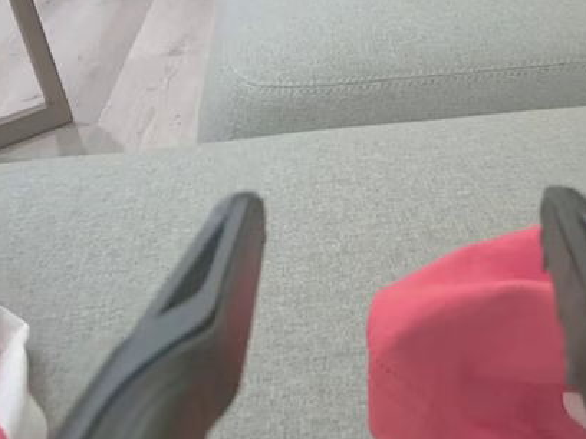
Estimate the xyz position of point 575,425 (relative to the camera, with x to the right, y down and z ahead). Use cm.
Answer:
(8.4, 6.2, 20.4)

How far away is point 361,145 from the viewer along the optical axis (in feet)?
1.396

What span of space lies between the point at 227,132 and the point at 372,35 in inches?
6.22

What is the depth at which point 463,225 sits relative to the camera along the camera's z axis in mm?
331

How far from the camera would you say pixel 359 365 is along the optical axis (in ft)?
0.887

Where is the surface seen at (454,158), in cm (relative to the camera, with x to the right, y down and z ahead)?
(9.3, -3.5, 39.5)

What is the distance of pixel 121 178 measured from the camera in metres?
0.427

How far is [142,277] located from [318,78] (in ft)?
1.051

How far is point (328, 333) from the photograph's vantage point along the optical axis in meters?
0.287

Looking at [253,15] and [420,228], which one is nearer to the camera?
[420,228]

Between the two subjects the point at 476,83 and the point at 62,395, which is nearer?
the point at 62,395

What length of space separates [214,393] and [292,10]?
649 millimetres

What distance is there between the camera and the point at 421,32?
0.623 metres

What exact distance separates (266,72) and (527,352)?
0.470 m

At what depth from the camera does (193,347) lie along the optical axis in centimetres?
8.0

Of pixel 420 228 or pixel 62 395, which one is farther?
pixel 420 228

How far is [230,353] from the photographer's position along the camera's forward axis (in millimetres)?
87

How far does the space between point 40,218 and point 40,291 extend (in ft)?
0.231

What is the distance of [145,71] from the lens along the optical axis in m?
1.492

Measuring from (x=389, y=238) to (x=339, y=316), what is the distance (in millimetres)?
56

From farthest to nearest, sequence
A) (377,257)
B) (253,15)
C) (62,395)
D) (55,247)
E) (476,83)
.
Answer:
(253,15), (476,83), (55,247), (377,257), (62,395)

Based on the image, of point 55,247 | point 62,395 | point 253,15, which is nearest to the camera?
point 62,395

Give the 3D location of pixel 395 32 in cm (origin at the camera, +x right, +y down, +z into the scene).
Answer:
(9.4, -17.2, 62.6)
